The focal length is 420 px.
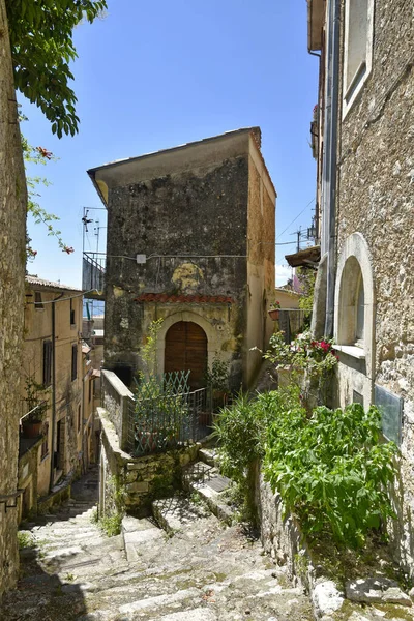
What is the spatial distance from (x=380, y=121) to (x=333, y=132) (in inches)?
87.5

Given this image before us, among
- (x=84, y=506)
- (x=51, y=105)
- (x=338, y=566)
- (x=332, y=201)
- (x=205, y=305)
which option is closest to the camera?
(x=338, y=566)

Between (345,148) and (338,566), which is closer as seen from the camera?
(338,566)

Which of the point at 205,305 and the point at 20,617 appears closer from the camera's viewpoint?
the point at 20,617

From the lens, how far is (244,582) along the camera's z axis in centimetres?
383

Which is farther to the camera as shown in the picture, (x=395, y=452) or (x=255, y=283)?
(x=255, y=283)

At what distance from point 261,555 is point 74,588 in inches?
79.6

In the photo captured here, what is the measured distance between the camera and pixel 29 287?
10195 mm

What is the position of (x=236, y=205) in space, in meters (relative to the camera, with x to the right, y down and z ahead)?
(0.74, -2.63, 10.45)

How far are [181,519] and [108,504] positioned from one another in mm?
2729

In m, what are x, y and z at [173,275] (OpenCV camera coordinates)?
(-0.86, -0.88, 10.63)

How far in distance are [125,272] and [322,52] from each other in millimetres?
8278

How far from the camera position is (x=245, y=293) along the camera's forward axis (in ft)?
34.2

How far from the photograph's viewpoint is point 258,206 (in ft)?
40.0

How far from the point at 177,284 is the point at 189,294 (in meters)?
0.42

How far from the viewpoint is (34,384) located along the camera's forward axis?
10562 millimetres

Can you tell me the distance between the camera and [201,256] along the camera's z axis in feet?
34.5

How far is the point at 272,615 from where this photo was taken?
299cm

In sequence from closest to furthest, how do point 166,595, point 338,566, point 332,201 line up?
point 338,566, point 166,595, point 332,201

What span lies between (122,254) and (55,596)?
8012mm

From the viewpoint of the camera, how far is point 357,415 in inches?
148

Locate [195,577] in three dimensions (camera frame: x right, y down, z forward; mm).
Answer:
(-119, 2656, 4152)

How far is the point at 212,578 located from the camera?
13.4 ft
